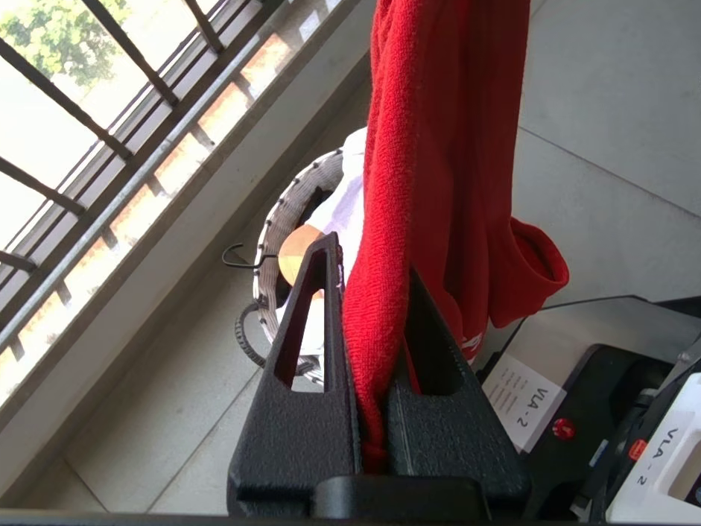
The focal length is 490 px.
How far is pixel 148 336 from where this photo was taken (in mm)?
1051

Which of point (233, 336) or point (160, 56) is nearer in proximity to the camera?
point (160, 56)

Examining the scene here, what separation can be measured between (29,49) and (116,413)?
76.1 cm

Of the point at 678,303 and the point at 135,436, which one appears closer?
the point at 678,303

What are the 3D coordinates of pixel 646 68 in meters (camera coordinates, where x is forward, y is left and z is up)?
(1.082, -0.630, 0.414)

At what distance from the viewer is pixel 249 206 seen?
3.592 ft

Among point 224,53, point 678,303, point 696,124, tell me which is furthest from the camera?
point 696,124

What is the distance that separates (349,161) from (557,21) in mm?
750

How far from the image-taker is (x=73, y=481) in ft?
3.313

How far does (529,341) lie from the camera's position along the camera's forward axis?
72.2 cm

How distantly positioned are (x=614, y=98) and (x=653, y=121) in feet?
0.297

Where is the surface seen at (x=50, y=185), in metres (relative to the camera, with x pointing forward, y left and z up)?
(0.740, 0.485, 0.125)

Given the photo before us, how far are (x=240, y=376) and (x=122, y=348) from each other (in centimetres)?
26.2

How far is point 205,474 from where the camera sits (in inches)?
38.40

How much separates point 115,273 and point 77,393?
0.315 meters

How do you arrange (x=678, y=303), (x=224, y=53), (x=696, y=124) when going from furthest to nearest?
(x=696, y=124) → (x=224, y=53) → (x=678, y=303)

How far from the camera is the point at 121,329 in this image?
3.139 feet

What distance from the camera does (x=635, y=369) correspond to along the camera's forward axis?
2.274ft

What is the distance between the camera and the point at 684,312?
728mm

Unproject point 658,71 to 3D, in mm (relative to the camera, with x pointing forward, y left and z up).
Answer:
(1076, -649, 406)

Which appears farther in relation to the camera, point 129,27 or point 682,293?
point 682,293

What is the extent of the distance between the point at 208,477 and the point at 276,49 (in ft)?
2.858

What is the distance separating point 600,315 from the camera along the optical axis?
0.721 metres
